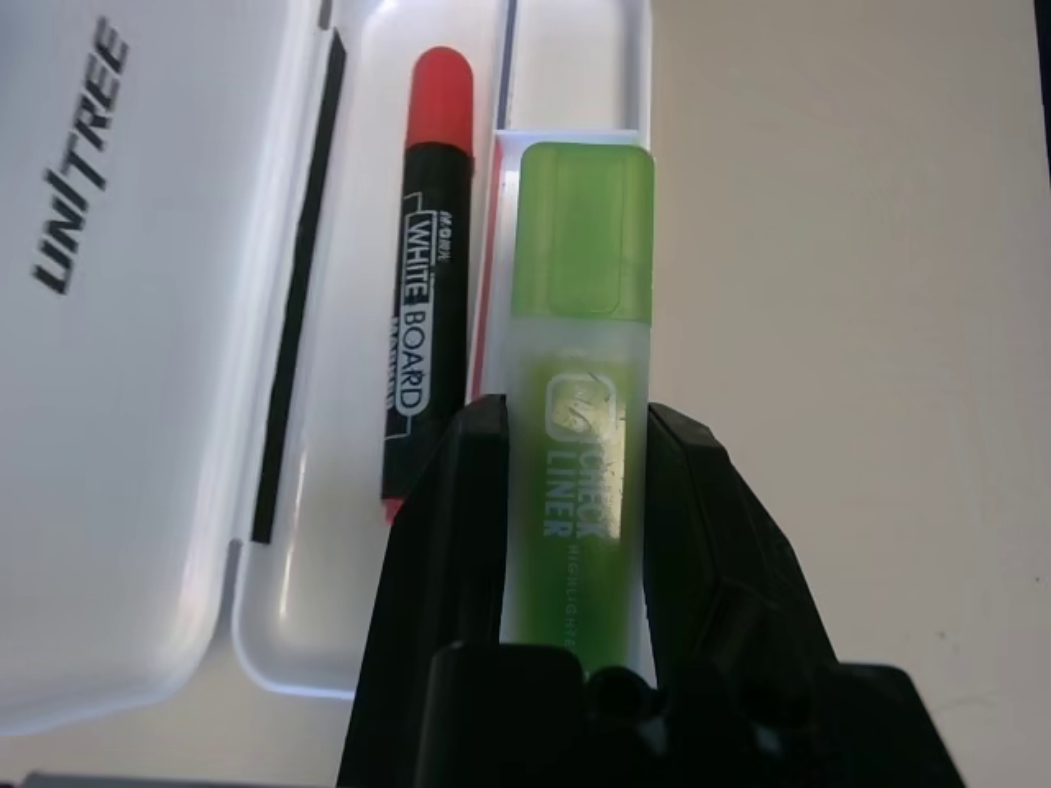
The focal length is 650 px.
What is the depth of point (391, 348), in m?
0.151
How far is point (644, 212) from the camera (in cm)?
12.8
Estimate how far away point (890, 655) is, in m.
0.132
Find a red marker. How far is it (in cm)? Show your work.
Pixel: (429, 324)
Edge pixels: (395, 283), (466, 287)
Span in the image = sqrt((466 - 395)^2 + (287 - 283)^2) = 71 px
True span: about 1.6 cm
Depth = focal length * true span / span in the image = 650 * 1.6 / 71 = 14.6 cm
